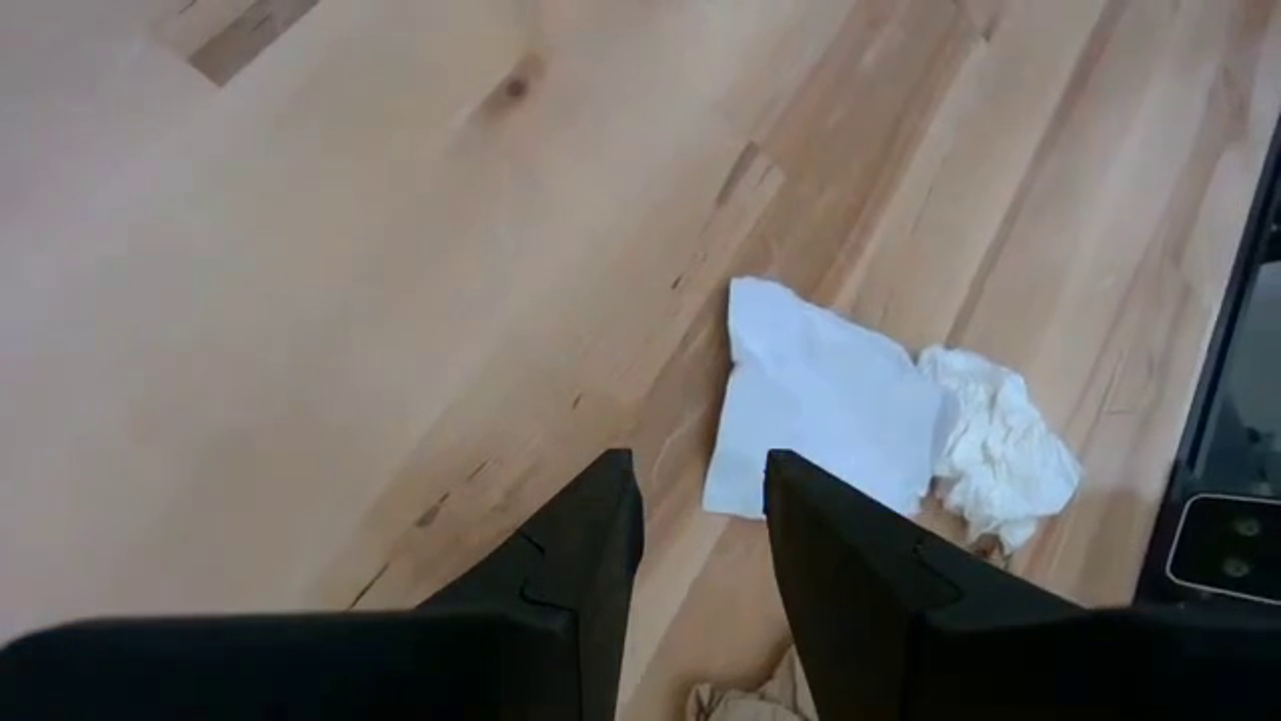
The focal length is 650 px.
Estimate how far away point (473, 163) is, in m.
0.179
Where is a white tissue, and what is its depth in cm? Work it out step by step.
Position in the image: (1007, 467)
Edges: (923, 351), (1036, 522)
Size in the image = √((1036 − 923)² + (522 − 351)²) = 205 px
Actual size ≈ 7.3 cm
Depth = focal length × actual size / size in the image = 650 × 7.3 / 205 = 23.1 cm
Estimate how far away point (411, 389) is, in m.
0.166
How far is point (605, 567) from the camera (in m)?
0.071
